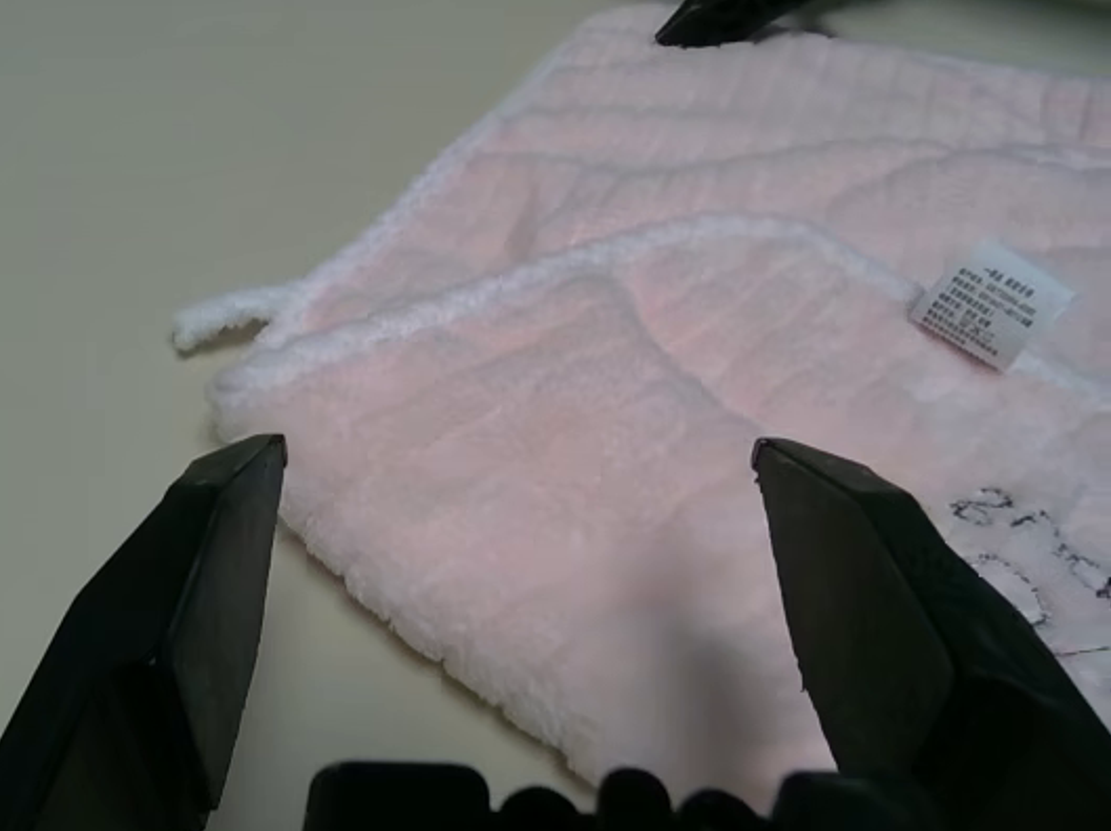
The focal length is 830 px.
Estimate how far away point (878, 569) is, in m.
0.087
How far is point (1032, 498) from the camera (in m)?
0.195
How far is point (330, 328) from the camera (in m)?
0.210
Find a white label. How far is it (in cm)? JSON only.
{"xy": [992, 301], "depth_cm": 21.7}
